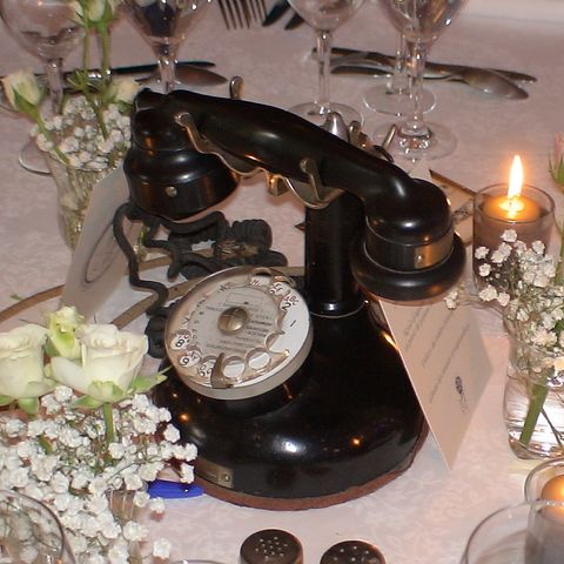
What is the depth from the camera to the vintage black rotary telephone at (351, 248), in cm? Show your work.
Edge pixels: (281, 108), (281, 510)
True size across the line of sight ≈ 30.7 cm
Size in pixels = 510 − 108 = 402 px
Focal length ≈ 1160 px
Distance = focal length × true size / size in pixels = 1160 × 30.7 / 402 = 88.6 cm
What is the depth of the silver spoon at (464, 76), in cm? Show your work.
Edge pixels: (333, 67), (528, 95)
True size across the line of sight ≈ 25.7 cm
Size in pixels = √((528 − 333)² + (95 − 67)²) = 197 px
Distance = focal length × true size / size in pixels = 1160 × 25.7 / 197 = 151.3 cm
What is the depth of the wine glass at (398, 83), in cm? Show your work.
Edge pixels: (400, 35), (400, 116)
True size across the line of sight ≈ 10.5 cm
Size in pixels = 116 − 35 = 81 px
Distance = focal length × true size / size in pixels = 1160 × 10.5 / 81 = 150.4 cm
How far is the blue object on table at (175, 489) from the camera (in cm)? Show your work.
Edge pixels: (147, 486), (202, 494)
True size across the line of sight ≈ 4.4 cm
Size in pixels = √((202 − 147)² + (494 − 486)²) = 56 px
Distance = focal length × true size / size in pixels = 1160 × 4.4 / 56 = 91.1 cm
